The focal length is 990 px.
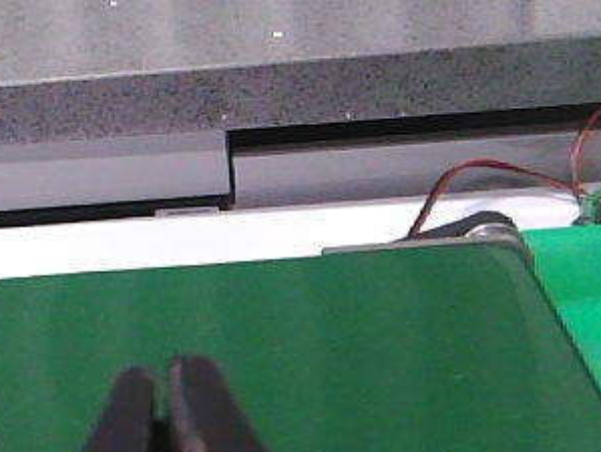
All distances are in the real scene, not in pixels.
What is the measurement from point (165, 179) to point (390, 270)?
0.766 feet

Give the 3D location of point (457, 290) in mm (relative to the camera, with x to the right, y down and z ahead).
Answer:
(56, 23, 373)

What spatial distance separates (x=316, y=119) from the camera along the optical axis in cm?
55.1

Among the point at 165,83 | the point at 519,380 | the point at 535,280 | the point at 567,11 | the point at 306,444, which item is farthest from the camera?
the point at 567,11

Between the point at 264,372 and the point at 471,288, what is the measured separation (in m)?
0.088

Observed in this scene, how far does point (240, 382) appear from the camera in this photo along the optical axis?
32.9 centimetres

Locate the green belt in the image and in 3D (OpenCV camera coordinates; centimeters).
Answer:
(27, 396), at (-9.1, 5.7, 32.6)

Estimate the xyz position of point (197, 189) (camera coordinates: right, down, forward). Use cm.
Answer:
(-6.1, -2.1, 59.1)

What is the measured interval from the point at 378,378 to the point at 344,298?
0.157 ft

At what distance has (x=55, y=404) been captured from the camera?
321 mm

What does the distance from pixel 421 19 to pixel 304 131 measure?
0.306ft

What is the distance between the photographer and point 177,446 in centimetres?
9.3

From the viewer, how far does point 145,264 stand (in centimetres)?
53.7

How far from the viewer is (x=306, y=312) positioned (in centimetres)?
36.4

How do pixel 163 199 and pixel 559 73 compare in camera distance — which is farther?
pixel 163 199

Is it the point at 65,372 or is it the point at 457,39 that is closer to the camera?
the point at 65,372

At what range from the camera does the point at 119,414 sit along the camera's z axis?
0.098 m

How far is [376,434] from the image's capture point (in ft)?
0.997
